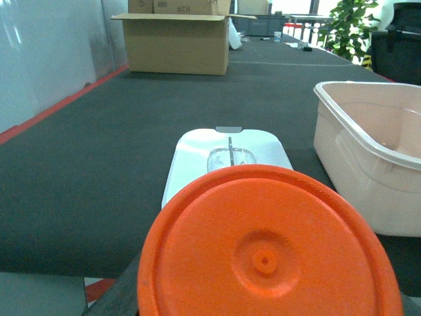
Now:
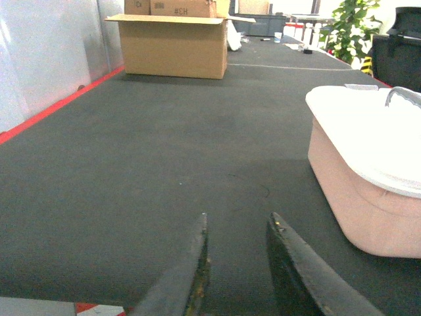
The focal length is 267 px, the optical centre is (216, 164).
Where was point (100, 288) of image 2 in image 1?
[118, 261]
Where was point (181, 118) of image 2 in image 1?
[187, 111]
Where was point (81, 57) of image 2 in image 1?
[87, 55]
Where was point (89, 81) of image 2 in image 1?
[94, 79]
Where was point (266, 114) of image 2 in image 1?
[270, 106]
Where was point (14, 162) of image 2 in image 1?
[29, 152]
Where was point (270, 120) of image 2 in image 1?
[274, 111]
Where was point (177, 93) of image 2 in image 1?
[182, 89]
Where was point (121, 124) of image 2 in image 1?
[129, 117]
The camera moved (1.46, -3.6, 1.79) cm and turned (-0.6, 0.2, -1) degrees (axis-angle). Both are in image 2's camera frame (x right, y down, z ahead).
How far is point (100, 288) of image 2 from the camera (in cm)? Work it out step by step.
In image 1: (118, 261)
Lens distortion: small
Corrected for the turn = (118, 261) rotated by (0.6, -0.2, 1) degrees = (116, 256)
Disparity in y = 256 − 288 = -32 px
Pixels from centre = 256 − 164 = 92 px
Depth = (focal length × move down − pixels from centre × move ahead) / disparity = (267 × (-3.6) − 92 × 1.79) / (-32) = (-961.2 − 164.68) / (-32) = -1125.88 / (-32) = 35.2 cm
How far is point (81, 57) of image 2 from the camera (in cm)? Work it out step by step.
In image 1: (87, 55)
Lens distortion: small
Corrected for the turn = (87, 55) rotated by (0.6, -0.2, 1) degrees = (87, 49)
Disparity in y = 49 − 57 = -8 px, too small to triangulate
Estimated depth ≈ 103.6 cm
